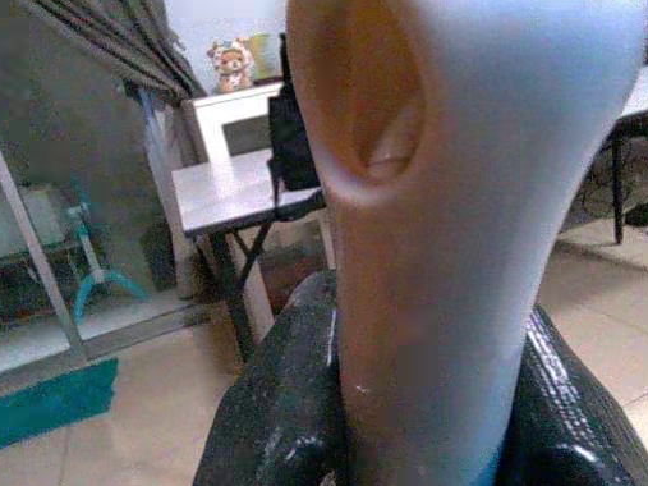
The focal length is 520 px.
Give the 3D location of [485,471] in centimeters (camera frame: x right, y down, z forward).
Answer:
(1.9, 2.7, 6.0)

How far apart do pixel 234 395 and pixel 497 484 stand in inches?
1.36

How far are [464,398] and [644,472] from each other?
0.073 feet

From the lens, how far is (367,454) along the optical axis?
62mm

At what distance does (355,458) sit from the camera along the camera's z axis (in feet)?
0.206

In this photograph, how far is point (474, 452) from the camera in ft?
0.191

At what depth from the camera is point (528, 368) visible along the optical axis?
0.062 meters

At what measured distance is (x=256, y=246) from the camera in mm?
1021

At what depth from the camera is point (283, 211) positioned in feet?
2.971

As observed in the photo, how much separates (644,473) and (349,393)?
1.32 inches

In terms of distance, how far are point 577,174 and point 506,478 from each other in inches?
1.45

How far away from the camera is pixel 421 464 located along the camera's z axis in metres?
0.059

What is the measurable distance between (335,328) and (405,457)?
1.8 centimetres

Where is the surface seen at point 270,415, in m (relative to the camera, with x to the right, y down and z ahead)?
(-0.006, 0.020, 0.060)

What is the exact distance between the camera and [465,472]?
5.9 centimetres

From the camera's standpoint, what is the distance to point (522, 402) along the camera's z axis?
6.0 centimetres

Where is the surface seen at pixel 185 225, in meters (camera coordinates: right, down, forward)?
(-0.231, -0.028, 0.909)

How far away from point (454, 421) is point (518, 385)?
0.038 feet
